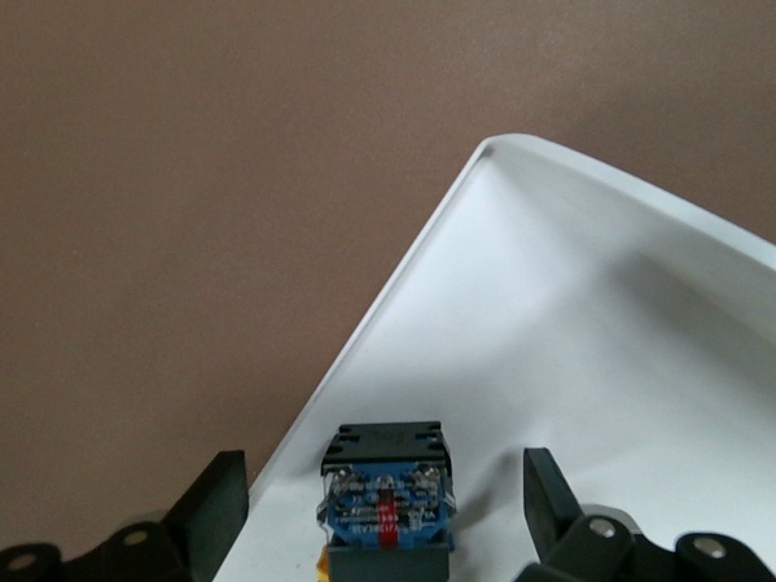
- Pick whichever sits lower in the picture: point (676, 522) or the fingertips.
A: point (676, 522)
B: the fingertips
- A
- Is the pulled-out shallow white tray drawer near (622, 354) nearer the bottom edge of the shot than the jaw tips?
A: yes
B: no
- B
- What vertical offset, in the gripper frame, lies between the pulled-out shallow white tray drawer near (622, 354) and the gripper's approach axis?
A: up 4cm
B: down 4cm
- A
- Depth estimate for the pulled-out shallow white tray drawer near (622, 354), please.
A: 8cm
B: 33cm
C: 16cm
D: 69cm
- C
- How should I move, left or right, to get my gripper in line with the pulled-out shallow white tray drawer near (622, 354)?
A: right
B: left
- A
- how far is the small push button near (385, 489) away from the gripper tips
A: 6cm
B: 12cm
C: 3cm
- C
